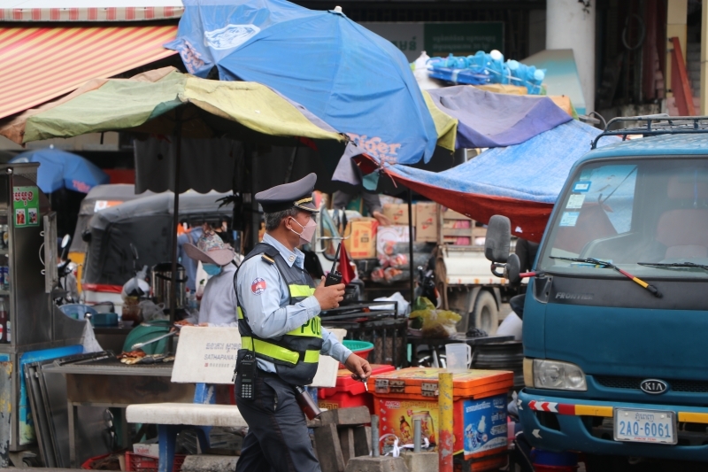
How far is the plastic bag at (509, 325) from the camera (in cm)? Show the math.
Endpoints: (514, 312), (514, 339)
Real size ≈ 26.4 cm
Size in the image = 339 - 312 = 27 px
Focal length ≈ 1850 px
Depth = focal length × real size / size in the image = 1850 × 26.4 / 27 = 1808.9 cm
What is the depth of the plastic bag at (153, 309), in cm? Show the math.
Endpoints: (139, 316), (168, 316)
Real size ≈ 32.7 cm
Size in the image = 168 - 139 = 29 px
Depth = focal length × real size / size in the image = 1850 × 32.7 / 29 = 2086.0 cm
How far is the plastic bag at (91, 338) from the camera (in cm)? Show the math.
Endpoints: (87, 317), (91, 352)
Real size ≈ 31.6 cm
Size in the image = √((91 - 87)² + (352 - 317)²) = 35 px
Depth = focal length × real size / size in the image = 1850 × 31.6 / 35 = 1670.3 cm
